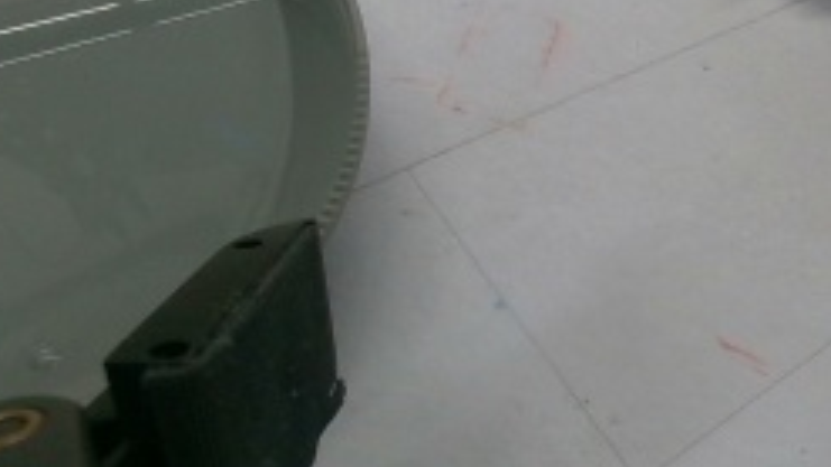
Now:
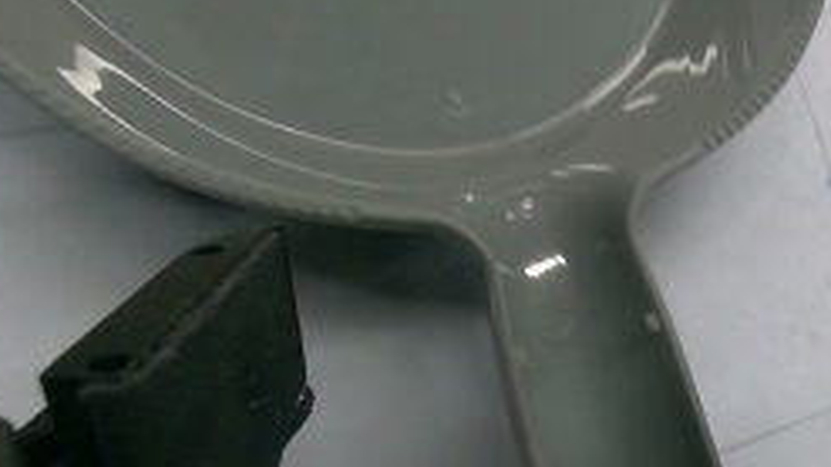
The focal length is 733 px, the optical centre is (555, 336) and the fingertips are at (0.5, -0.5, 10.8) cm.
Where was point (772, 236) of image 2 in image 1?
[442, 381]
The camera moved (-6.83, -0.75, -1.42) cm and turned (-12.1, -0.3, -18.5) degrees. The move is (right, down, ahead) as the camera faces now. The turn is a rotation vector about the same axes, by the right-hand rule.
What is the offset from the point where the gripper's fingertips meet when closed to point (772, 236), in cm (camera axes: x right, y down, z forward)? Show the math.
Match in image 1: (442, 381)
Lens distortion: small
With the camera's turn undone = (442, 381) rotated by (12.1, 0.3, 18.5) degrees = (461, 190)
Shift in x = 461 - 772 = -311 px
Pixels from centre = 461 - 555 = -94 px
Depth = (focal length * move right - pixels from centre * move ahead) / shift = (733 * (-6.83) - (-94) * (-1.42)) / (-311) = (-5006.39 - 133.48) / (-311) = -5139.87 / (-311) = 16.5 cm
Right of the camera = (x - centre x) * depth / focal length = (772 - 555) * 16.5 / 733 = 4.9 cm
Down from the camera = (y - centre y) * depth / focal length = (236 - 336) * 16.5 / 733 = -2.3 cm
Offset = (right, down, depth) - fingertips = (4.9, -2.3, 16.5) - (0.5, -0.5, 10.8) = (4.4, -1.8, 5.7) cm
Between the fingers? no
